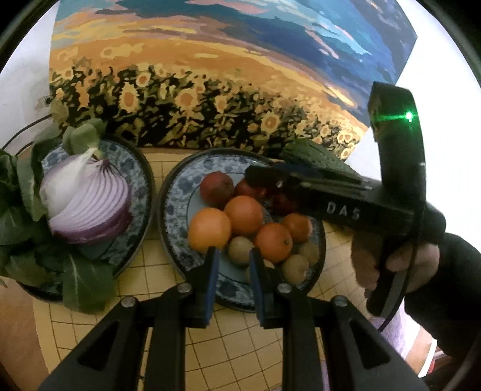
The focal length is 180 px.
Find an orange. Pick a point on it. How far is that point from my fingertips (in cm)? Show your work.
Where the fingertips would meet: at (231, 252), depth ≈ 13.1 cm
Orange: at (209, 228), depth ≈ 12.8 cm
Forward = object depth - fingertip depth = 12.8 - 13.1 = -0.3 cm
Right of the fingertips ≈ -1.6 cm
Down from the fingertips ≈ -1.8 cm
Straight-line distance = √(forward² + right² + down²) = √((-0.3)² + (-1.6)² + (-1.8)²) = 2.4 cm
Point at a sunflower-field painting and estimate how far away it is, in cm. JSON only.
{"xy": [251, 75], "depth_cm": 16.2}
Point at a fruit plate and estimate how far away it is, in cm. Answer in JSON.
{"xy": [179, 197], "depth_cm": 16.1}
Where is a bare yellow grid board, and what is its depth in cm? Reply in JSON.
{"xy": [234, 355], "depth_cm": 11.0}
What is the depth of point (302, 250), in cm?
15.9
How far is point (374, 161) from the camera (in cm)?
31.4
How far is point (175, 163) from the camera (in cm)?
19.6
